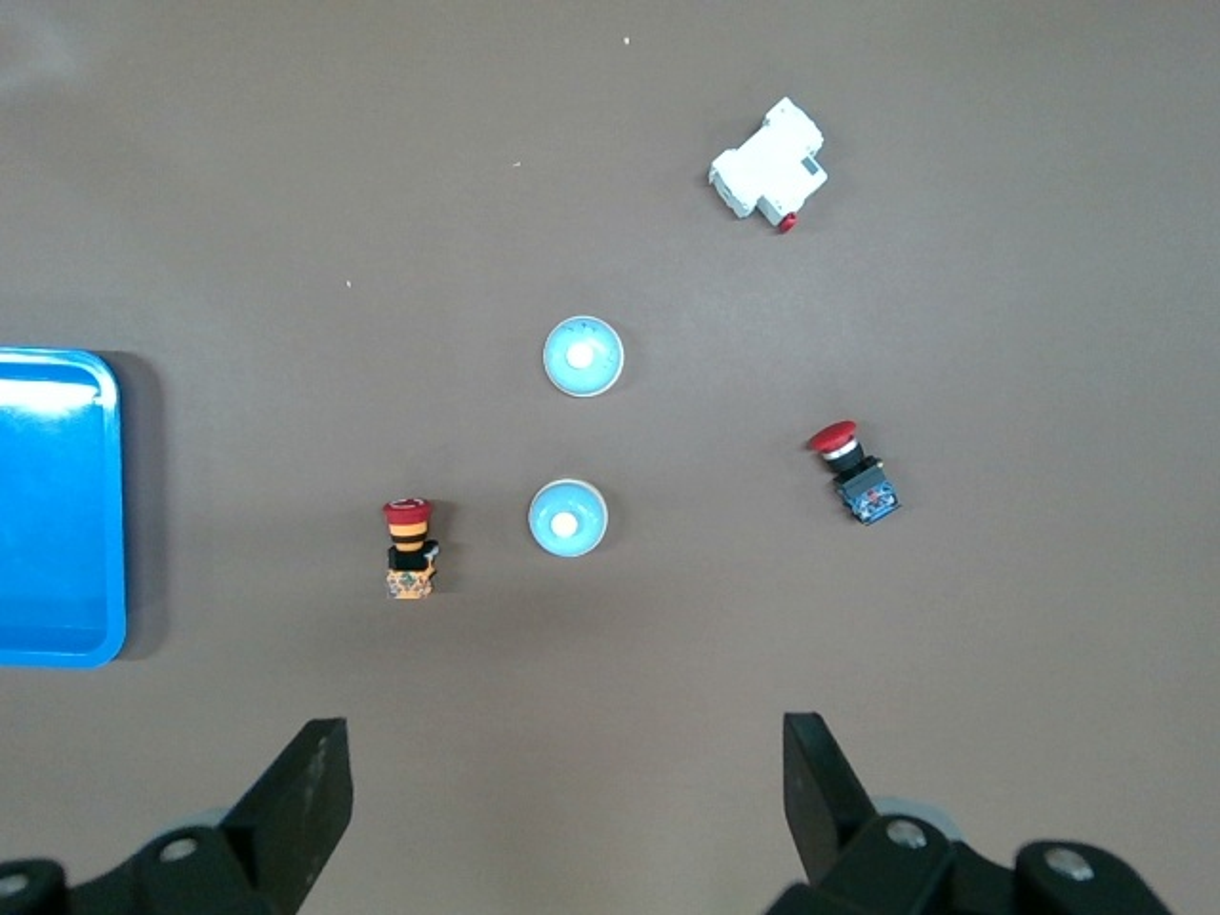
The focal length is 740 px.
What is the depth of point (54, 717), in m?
0.65
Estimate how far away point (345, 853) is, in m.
0.65
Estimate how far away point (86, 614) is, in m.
0.64
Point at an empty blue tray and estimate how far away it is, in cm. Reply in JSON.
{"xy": [56, 508], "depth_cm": 62.6}
